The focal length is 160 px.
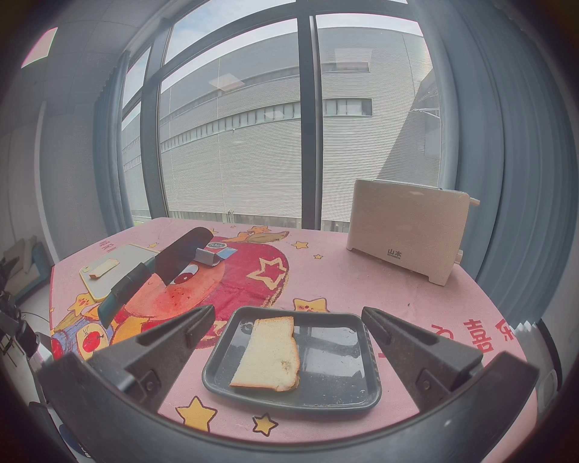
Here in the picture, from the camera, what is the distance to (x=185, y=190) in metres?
1.135

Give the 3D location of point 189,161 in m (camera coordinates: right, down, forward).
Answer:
(-0.780, -0.549, 1.039)

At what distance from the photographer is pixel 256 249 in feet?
1.156

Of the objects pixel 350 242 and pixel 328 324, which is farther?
pixel 350 242

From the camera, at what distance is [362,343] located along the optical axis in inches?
5.34

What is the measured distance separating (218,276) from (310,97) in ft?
2.440

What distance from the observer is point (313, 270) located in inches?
10.83

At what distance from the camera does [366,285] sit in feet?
0.745

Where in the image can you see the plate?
(337, 402)

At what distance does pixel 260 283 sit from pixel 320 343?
0.132m

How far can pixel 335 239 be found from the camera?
0.389 metres

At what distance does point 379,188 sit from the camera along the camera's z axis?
0.259m

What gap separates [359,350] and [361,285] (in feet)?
0.367

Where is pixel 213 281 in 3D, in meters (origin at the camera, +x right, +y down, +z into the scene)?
(-0.129, 0.086, 0.248)

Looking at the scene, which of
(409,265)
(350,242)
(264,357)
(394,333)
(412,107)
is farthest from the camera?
(412,107)

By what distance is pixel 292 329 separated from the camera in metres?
0.157

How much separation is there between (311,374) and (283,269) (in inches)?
7.12

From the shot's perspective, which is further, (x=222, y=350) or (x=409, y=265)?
(x=409, y=265)
